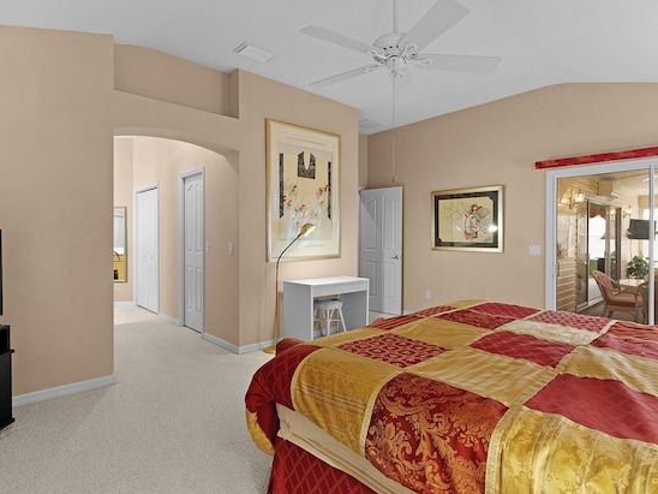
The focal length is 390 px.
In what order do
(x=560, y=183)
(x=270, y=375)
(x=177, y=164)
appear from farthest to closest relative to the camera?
(x=177, y=164) > (x=560, y=183) > (x=270, y=375)

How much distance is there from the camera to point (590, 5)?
8.50 ft

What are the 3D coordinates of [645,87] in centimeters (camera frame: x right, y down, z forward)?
(312, -157, 370)

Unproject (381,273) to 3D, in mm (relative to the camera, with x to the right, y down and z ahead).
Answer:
(850, 424, 6309)

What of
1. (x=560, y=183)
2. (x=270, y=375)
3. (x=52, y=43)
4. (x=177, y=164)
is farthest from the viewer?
(x=177, y=164)

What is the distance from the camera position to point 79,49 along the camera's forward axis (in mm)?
3207

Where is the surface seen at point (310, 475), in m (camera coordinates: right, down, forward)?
(-0.07, 0.94, 1.64)

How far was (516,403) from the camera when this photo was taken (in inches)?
48.0

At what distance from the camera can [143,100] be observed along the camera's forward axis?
139 inches

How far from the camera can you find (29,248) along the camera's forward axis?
3048mm

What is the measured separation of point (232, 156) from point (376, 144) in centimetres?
299

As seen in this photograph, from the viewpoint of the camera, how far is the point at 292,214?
460cm

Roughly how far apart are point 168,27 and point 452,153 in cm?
369

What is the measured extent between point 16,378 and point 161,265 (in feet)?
10.1

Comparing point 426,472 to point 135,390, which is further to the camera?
point 135,390

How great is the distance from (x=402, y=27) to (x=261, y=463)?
3227 millimetres

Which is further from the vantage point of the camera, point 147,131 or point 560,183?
point 560,183

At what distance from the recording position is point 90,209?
10.9 feet

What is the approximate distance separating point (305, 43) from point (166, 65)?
1.37m

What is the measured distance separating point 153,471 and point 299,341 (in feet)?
3.38

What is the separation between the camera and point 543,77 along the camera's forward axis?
4.07 metres

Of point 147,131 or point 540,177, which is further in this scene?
point 540,177

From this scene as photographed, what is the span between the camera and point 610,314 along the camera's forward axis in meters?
4.12
